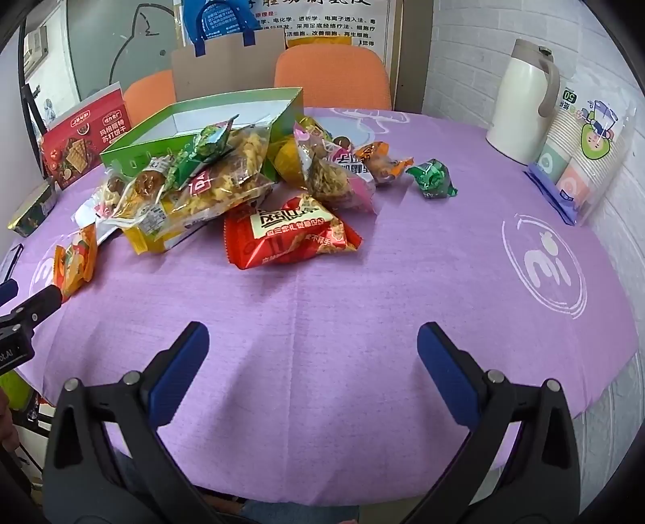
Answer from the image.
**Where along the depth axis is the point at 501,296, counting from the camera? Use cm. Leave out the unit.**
16.3

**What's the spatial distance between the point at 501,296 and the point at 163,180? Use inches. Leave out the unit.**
12.3

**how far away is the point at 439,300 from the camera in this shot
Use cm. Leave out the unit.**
16.6

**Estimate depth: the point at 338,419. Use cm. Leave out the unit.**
11.8

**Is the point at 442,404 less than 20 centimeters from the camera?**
yes

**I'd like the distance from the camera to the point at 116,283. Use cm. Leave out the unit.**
18.2

